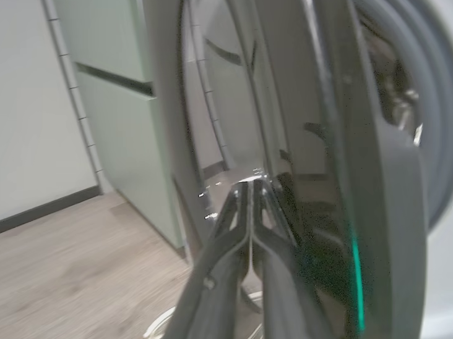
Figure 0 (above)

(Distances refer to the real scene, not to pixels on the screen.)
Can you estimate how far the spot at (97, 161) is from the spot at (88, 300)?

It's about 566 mm.

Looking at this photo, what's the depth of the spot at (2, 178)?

Somewhere near 1019 mm.

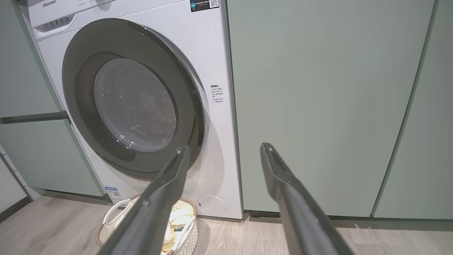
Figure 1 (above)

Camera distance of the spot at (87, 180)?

The spot at (87, 180) sits about 732 mm away.

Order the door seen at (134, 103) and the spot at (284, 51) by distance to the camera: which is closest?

It looks like the spot at (284, 51) is nearer.

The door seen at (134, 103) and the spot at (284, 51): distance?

It comes to 455 mm.

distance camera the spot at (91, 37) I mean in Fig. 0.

Somewhere near 674 mm.

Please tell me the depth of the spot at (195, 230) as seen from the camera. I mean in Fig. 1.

Looks like 558 mm.

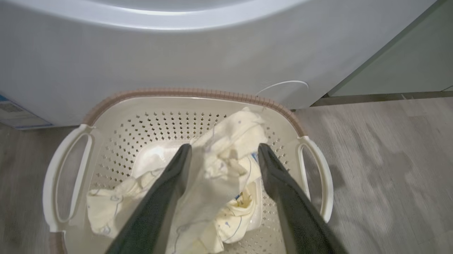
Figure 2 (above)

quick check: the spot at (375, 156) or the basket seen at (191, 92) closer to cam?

The basket seen at (191, 92).

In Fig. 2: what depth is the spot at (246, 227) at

Somewhere near 254 mm.

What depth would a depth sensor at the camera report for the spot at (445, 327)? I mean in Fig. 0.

Looks like 249 mm.

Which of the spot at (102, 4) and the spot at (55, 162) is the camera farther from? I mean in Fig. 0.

Looks like the spot at (55, 162).

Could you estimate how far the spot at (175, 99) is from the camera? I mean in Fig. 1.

Somewhere near 451 mm.

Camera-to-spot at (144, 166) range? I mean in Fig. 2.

It's 322 mm away.

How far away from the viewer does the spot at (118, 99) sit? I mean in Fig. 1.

The spot at (118, 99) sits about 549 mm away.

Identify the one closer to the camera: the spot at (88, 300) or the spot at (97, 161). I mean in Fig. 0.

The closer one is the spot at (88, 300).

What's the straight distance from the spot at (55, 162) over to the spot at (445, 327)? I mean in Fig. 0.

1173 mm or so.

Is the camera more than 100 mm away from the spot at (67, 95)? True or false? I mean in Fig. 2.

True

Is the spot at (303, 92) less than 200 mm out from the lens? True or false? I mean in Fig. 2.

False

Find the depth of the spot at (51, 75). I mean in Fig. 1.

The spot at (51, 75) sits about 527 mm away.

